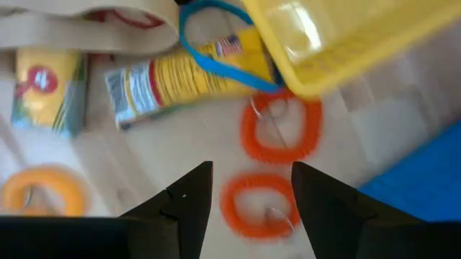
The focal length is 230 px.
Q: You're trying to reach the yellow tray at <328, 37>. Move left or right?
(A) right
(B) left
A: (A)
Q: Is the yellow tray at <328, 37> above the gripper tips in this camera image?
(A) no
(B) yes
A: (B)
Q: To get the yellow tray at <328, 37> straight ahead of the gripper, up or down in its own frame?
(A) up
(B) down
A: (A)
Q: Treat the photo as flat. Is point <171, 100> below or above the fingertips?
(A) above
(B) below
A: (A)
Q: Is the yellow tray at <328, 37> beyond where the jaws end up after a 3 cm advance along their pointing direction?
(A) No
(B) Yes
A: (B)
